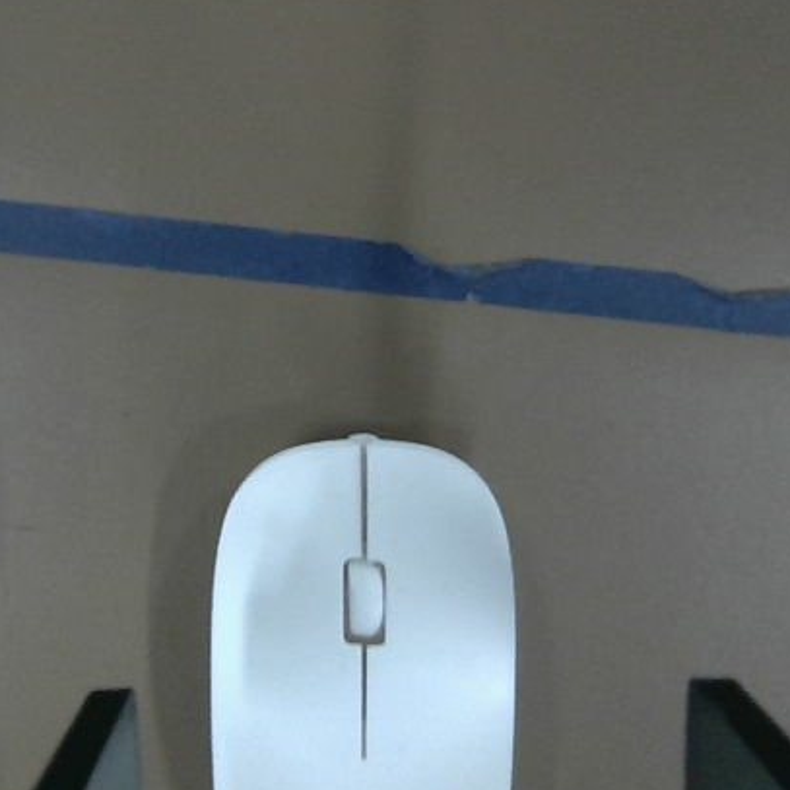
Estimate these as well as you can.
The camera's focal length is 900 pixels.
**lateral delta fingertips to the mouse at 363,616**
0.7 centimetres left

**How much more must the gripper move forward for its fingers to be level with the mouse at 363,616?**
0.7 centimetres

